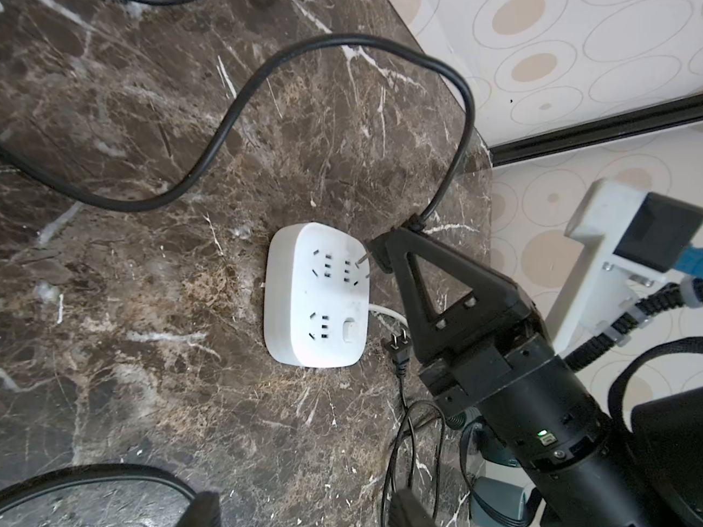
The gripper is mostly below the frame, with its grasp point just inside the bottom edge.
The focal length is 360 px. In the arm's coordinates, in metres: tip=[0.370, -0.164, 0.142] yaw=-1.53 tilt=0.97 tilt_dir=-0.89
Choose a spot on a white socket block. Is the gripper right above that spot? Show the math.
White socket block: at (315, 297)
Spot straight below the gripper: (103, 423)
Error right in the picture: about 0.127 m
Error up in the picture: about 0.062 m
Picture right, in the arm's axes = (cos(yaw), sin(yaw)) = (cos(-1.53), sin(-1.53)) = (0.041, -0.999)
Picture up, in the arm's axes = (-sin(yaw), cos(yaw)) = (0.999, 0.041)
Move = error right * picture right + error up * picture up = 0.127 * (0.041, -0.999) + 0.062 * (0.999, 0.041) = (0.067, -0.124) m
New position = tip + move = (0.370, -0.164) + (0.067, -0.124) = (0.437, -0.288) m
Length of the move = sqrt(0.067^2 + (-0.124)^2) = 0.141 m
Lined up (within 0.02 m)? 0.141 >= 0.02, so no
